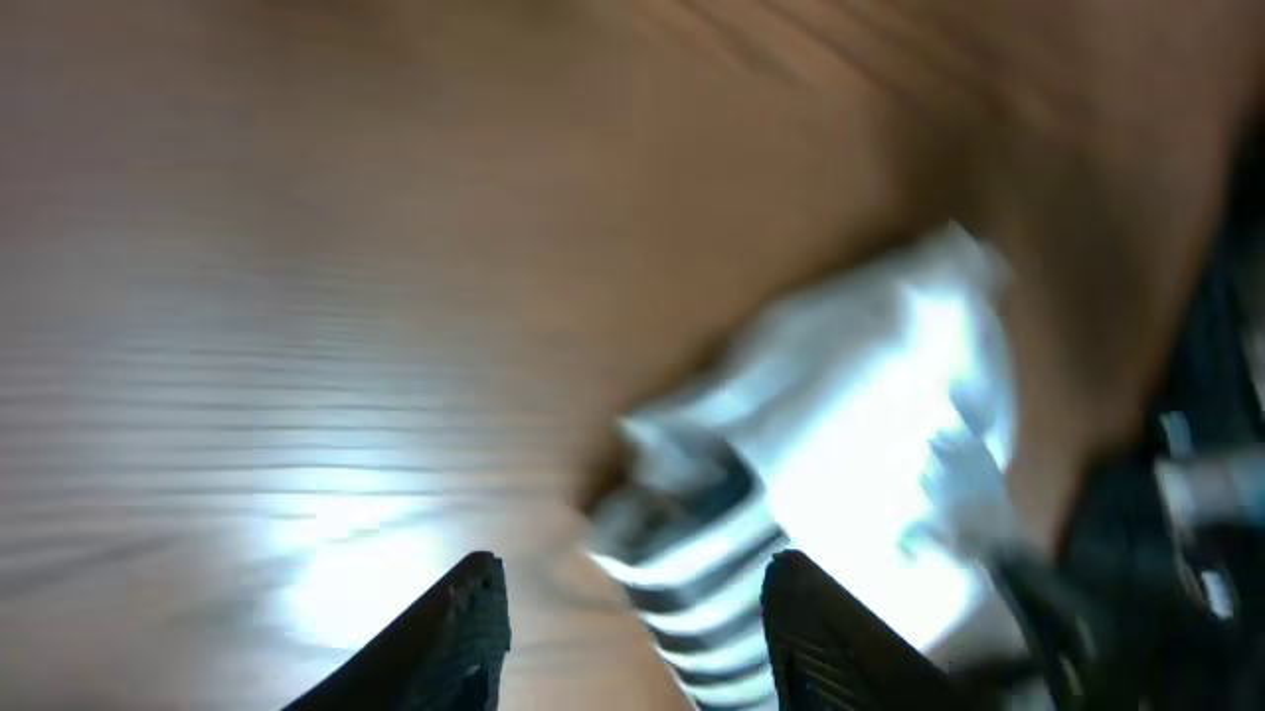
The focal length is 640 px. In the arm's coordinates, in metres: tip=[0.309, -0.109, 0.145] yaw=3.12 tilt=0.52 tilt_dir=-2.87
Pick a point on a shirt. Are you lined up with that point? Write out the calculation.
Shirt: pixel (850, 435)
Spot straight below the gripper: (420, 332)
Offset right in the picture ≈ 0.165 m
Offset up in the picture ≈ -0.054 m
Picture right, in the arm's axes = (cos(yaw), sin(yaw)) = (cos(3.12), sin(3.12)) = (-1.000, 0.022)
Picture up, in the arm's axes = (-sin(yaw), cos(yaw)) = (-0.022, -1.000)
Move = offset right * picture right + offset up * picture up = 0.165 * (-1.000, 0.022) + (-0.054) * (-0.022, -1.000) = (-0.164, 0.058) m
Goal = tip + move = (0.309, -0.109) + (-0.164, 0.058) = (0.145, -0.051) m
Length of the move = sqrt((-0.164)^2 + 0.058^2) = 0.174 m
Lined up (within 0.02 m)? 0.174 >= 0.02, so no
